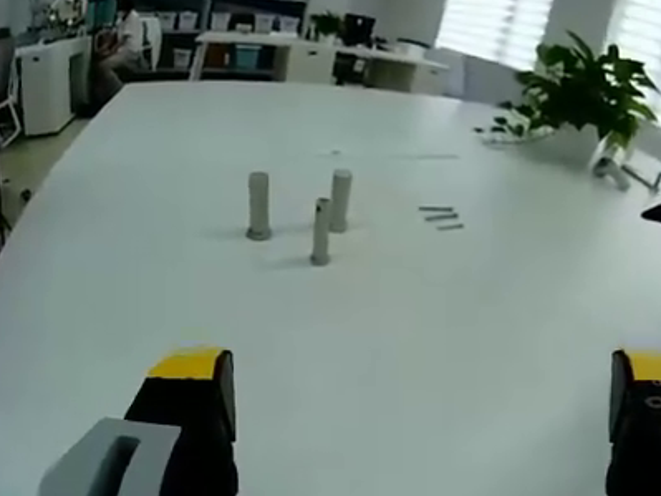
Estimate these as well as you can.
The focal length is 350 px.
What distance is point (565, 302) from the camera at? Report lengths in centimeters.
roughly 30.4cm
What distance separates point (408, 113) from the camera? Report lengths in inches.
roughly 35.2in
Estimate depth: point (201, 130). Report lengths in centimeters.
roughly 58.6cm
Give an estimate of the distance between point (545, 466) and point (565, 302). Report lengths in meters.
roughly 0.198m
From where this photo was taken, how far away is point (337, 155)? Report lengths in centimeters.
roughly 55.7cm
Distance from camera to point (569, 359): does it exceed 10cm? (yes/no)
yes
